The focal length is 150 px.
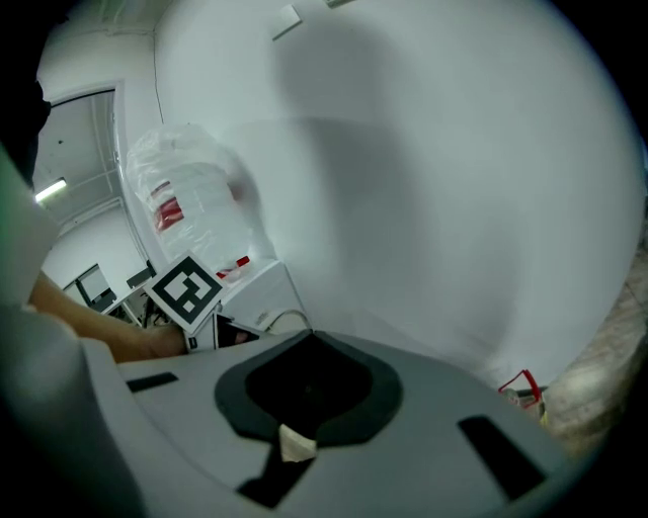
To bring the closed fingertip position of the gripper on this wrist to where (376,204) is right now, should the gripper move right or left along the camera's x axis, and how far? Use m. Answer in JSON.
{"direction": "right", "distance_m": 0.111}

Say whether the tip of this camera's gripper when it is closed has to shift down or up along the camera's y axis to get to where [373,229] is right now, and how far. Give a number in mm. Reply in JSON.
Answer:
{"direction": "up", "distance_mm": 110}

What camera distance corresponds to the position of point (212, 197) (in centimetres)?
30.5

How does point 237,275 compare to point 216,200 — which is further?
point 237,275

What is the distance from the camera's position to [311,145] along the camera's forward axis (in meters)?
0.26

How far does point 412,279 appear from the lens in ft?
0.98

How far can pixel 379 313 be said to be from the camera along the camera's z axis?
393 millimetres

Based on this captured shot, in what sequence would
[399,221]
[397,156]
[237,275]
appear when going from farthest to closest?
[237,275], [399,221], [397,156]

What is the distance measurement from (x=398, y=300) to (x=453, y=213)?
229mm

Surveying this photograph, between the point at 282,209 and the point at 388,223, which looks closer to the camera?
the point at 388,223

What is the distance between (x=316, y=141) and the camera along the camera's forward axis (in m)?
0.25

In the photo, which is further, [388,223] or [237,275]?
[237,275]

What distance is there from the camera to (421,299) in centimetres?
31.0

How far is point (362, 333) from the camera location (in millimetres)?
471

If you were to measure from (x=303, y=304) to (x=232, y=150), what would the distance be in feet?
1.80

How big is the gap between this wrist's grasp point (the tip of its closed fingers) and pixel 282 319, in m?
0.17

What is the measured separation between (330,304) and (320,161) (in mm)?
391

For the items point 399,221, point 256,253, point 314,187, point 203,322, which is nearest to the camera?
point 203,322

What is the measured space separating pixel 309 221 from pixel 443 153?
0.29 metres

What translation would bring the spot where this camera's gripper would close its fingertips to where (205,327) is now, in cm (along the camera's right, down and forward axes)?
(-10.7, 1.6, 1.7)

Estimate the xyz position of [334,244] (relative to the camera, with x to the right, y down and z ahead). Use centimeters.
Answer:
(3.4, -3.2, 35.3)

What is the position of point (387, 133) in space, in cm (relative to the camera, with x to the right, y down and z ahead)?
(11.0, -20.4, 19.7)

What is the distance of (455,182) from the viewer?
18.3cm

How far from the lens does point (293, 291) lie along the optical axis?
0.51 m

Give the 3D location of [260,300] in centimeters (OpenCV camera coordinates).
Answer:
(-16.2, 11.8, 39.6)

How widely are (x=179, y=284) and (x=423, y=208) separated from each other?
354 millimetres

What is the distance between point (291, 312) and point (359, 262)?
0.19 metres
